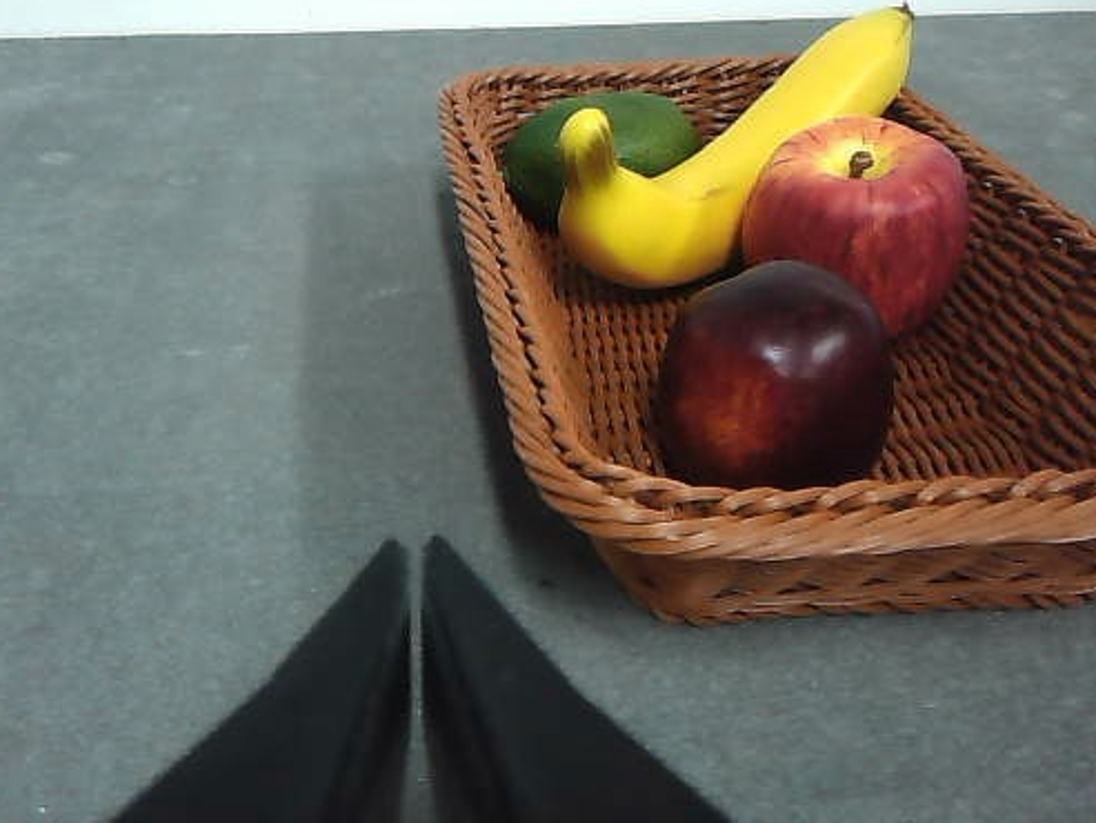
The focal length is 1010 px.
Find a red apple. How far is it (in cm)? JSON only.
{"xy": [857, 216], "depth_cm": 31.2}
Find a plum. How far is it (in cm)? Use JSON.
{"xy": [776, 374], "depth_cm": 26.4}
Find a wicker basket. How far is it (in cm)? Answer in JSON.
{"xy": [801, 521], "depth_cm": 21.0}
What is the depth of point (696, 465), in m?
0.29
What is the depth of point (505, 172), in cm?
41.3
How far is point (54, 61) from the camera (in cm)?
65.6
